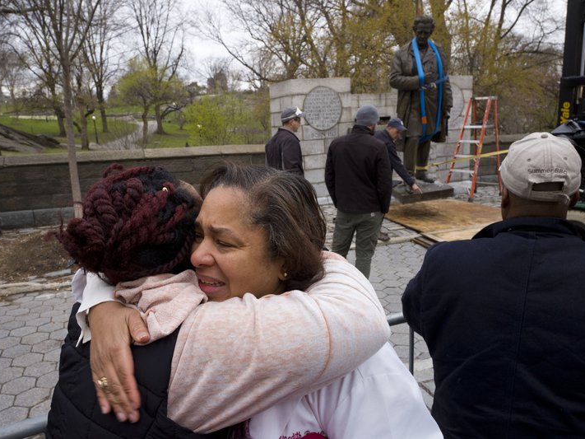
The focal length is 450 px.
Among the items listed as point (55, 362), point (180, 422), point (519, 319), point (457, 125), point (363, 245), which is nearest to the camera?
point (180, 422)

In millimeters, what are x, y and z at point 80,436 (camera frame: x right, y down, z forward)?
(-379, 388, 809)

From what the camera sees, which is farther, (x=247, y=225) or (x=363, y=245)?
(x=363, y=245)

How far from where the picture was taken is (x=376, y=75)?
1641cm

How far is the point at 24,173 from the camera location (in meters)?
7.69

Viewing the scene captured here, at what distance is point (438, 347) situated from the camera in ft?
5.01

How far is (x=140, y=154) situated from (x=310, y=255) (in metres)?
7.76

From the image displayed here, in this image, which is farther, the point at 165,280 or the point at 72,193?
the point at 72,193

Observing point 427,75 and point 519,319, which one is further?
point 427,75

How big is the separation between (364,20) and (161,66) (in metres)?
20.2

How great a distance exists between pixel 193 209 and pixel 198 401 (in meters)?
0.44

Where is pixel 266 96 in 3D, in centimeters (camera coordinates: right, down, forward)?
(-118, -551, 2037)

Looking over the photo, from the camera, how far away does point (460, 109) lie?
10.4 metres

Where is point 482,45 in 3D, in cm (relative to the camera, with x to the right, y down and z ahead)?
(736, -672, 1758)

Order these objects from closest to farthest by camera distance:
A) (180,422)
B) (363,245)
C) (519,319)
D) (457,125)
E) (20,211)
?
(180,422), (519,319), (363,245), (20,211), (457,125)

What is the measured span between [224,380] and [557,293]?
3.36 feet

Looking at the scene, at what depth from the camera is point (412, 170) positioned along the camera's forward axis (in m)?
7.71

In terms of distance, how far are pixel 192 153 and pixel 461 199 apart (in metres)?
5.47

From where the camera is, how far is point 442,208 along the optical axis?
825 centimetres

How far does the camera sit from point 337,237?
5.02 metres

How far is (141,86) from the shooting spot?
1251 inches

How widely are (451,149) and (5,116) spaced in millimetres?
45918

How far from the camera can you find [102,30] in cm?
1970
